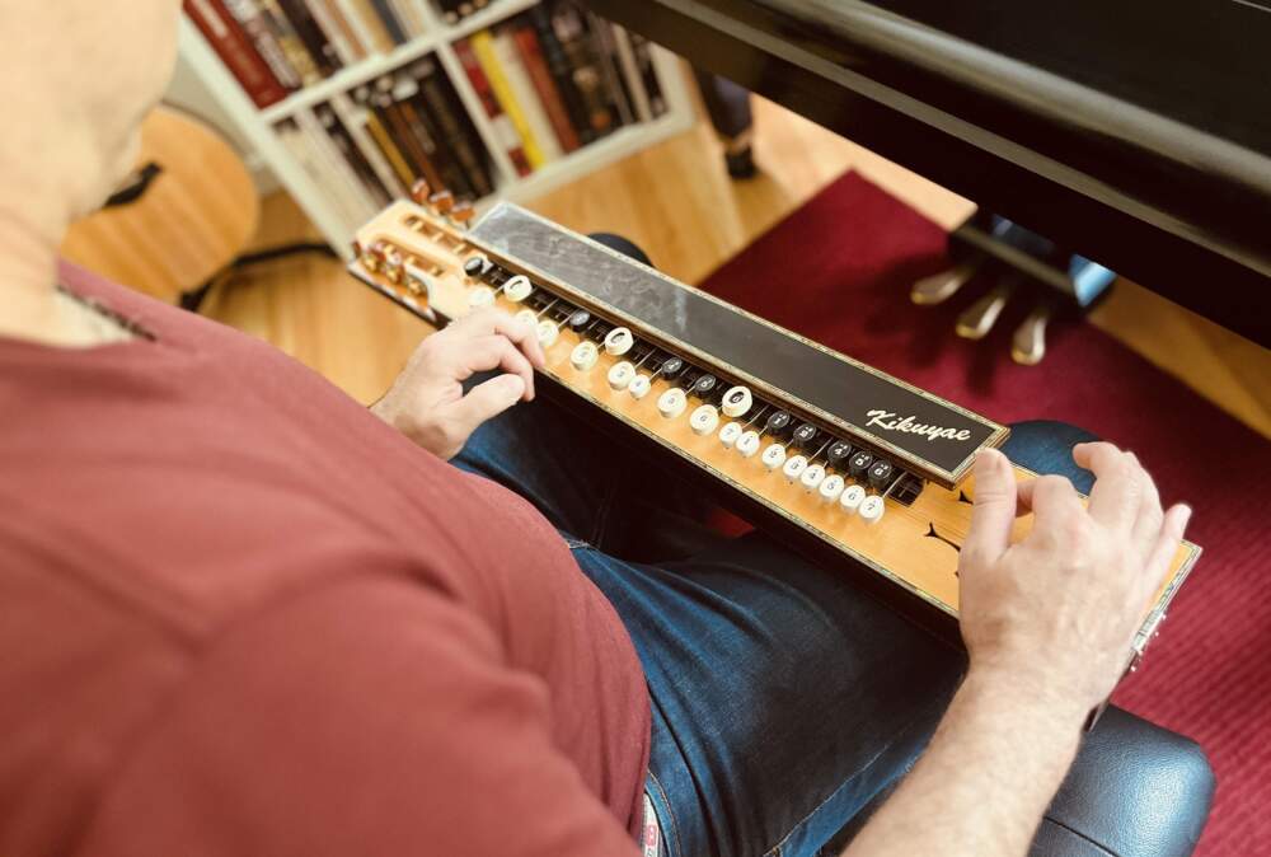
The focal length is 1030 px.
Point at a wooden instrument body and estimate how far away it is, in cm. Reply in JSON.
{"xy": [744, 482], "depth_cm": 76.7}
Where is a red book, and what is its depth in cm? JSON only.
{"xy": [493, 108], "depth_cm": 167.4}
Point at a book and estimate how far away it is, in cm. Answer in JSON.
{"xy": [506, 95], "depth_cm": 165.7}
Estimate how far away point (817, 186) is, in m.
1.570
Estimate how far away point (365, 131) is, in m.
1.612
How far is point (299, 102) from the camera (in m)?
1.531
